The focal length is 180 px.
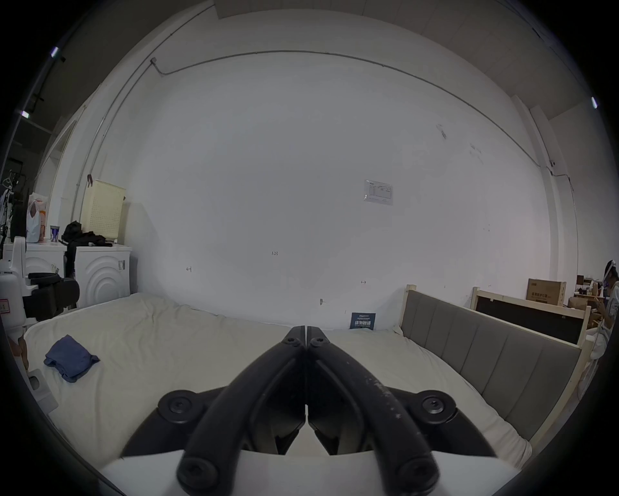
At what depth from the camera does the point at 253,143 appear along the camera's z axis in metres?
1.187

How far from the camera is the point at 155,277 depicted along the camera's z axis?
114.5 cm

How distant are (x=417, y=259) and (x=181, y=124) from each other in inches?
92.39

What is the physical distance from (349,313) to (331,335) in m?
0.222

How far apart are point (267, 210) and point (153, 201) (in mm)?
1052

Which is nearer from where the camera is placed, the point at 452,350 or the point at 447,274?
the point at 452,350

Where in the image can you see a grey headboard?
[486,348]

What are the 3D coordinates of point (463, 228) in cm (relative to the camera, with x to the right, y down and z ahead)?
(135.7, -17.4, 124.1)

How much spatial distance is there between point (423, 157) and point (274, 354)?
1.731 meters

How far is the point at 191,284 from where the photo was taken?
45.44 inches

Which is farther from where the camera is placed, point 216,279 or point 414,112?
point 414,112

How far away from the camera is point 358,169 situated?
1.220 meters

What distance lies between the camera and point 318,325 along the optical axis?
117.8 cm

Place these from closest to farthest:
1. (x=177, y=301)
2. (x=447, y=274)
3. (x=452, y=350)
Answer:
(x=452, y=350) < (x=177, y=301) < (x=447, y=274)

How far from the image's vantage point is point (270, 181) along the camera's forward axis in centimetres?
119.2

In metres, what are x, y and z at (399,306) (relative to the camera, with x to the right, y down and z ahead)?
(0.659, 0.426, 1.204)

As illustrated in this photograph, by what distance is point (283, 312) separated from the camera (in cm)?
117.2

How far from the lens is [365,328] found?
1.177m
